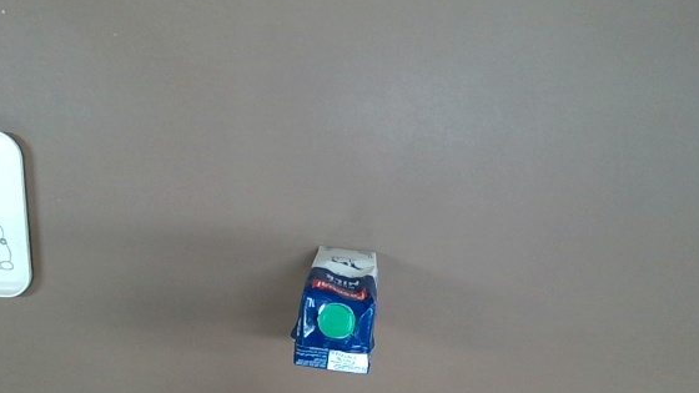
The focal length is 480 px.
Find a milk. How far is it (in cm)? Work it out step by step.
Pixel: (336, 327)
Edges: (299, 305), (375, 314)
Size in pixels = √((375 − 299)² + (314 − 305)²) = 77 px
True size ≈ 7.2 cm
Distance = focal length × true size / size in pixels = 480 × 7.2 / 77 = 44.9 cm
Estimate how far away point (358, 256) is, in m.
0.61
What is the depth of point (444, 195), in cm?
61.6
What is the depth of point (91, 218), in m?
0.64
